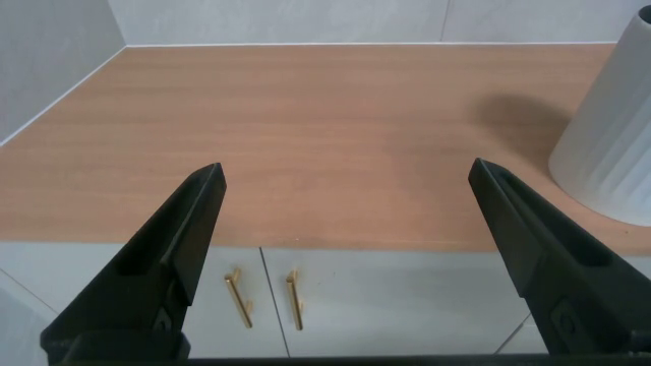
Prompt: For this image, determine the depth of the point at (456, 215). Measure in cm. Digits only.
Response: 40.7

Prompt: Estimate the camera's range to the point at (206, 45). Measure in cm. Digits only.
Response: 85.4

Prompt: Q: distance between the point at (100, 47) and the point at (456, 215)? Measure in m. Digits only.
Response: 0.843

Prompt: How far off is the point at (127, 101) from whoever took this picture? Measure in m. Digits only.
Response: 0.637

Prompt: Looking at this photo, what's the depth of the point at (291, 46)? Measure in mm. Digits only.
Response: 842

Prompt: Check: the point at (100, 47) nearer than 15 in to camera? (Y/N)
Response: N.

